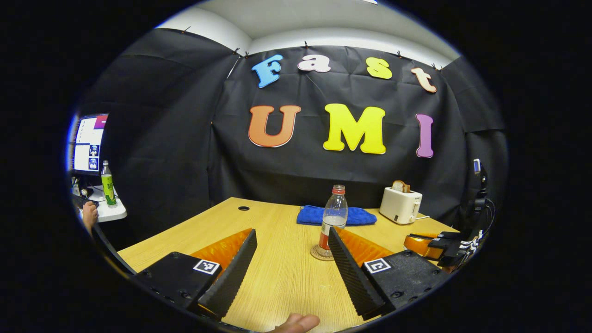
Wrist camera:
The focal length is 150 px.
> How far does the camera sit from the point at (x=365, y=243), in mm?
97 mm.
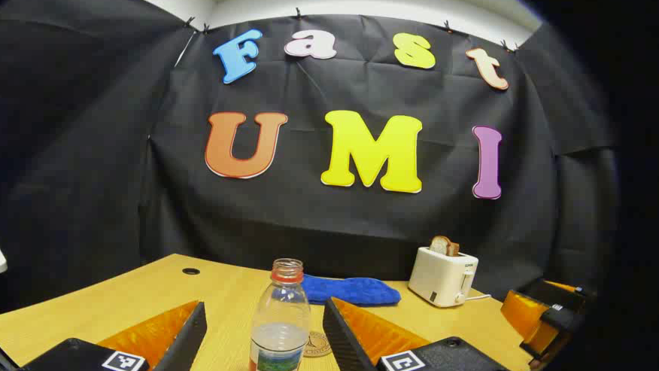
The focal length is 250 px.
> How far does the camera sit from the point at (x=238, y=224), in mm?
710 mm.
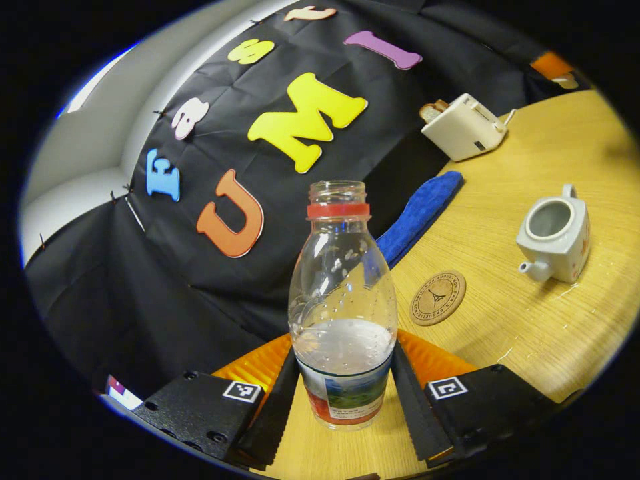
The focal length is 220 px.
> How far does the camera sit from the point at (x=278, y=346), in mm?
115 mm.
